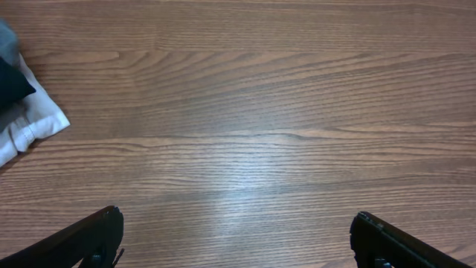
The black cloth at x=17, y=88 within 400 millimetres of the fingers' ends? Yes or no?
Yes

